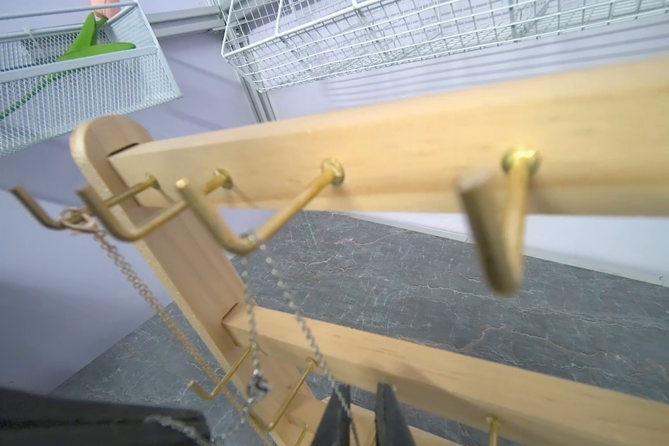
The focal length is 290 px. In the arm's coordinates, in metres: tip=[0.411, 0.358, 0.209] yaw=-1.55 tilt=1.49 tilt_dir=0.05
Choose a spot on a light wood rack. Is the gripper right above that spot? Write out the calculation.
Light wood rack: pixel (435, 137)
Where the gripper would land: (360, 403)
Offset right in the image ≈ 0.034 m
Offset up in the image ≈ 0.001 m
Image right, in the arm's axes = (cos(yaw), sin(yaw)) = (cos(-1.55), sin(-1.55)) = (0.021, -1.000)
Image up, in the arm's axes = (-sin(yaw), cos(yaw)) = (1.000, 0.021)
Move = offset right · image right + offset up · image up = 0.034 · (0.021, -1.000) + 0.001 · (1.000, 0.021) = (0.002, -0.034) m
Goal = tip + move = (0.411, 0.358) + (0.002, -0.034) = (0.413, 0.324) m
Distance to move = √(0.002² + (-0.034)²) = 0.034 m
Lined up (within 0.02 m)? 0.034 ≥ 0.02, so no
